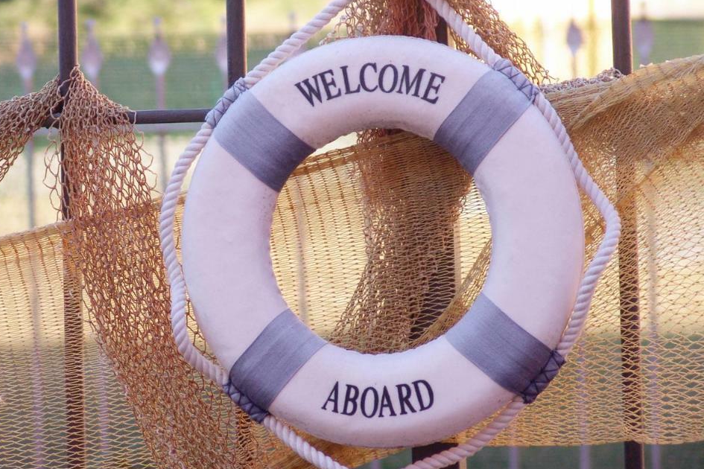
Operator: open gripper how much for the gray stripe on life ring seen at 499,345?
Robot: 0.05 m.
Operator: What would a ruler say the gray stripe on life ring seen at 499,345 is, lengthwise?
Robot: 0.08 m.
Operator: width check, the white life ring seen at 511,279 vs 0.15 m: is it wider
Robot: Yes.
